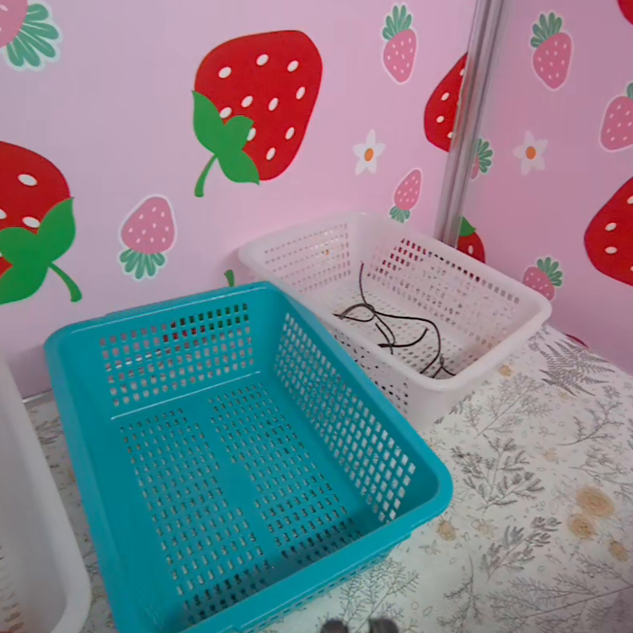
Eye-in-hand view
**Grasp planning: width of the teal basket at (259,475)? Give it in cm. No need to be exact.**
roughly 26cm

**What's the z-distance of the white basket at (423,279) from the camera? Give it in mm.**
Looks like 801mm.

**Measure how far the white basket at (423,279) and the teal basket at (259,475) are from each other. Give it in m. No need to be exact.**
About 0.38m, straight-line.

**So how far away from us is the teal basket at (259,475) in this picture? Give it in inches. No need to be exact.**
The teal basket at (259,475) sits about 22in away.

